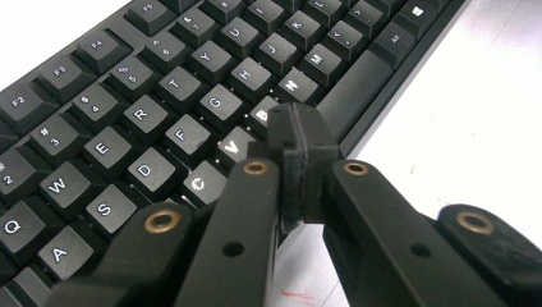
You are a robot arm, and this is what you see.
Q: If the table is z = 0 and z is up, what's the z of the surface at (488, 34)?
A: 0 millimetres
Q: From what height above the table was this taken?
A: 117 millimetres
